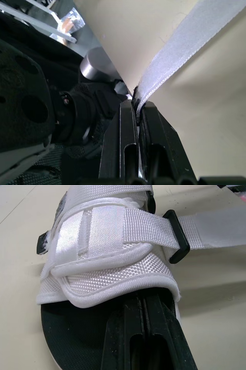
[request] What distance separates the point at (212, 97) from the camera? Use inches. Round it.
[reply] 4 in
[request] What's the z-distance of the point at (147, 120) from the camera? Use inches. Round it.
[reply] 3 in
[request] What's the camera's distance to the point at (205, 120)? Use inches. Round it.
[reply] 4 in
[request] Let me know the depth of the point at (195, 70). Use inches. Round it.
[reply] 5 in
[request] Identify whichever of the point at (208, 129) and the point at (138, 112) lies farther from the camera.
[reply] the point at (208, 129)
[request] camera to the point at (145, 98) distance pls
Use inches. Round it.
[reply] 3 in
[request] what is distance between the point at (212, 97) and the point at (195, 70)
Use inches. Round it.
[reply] 1 in
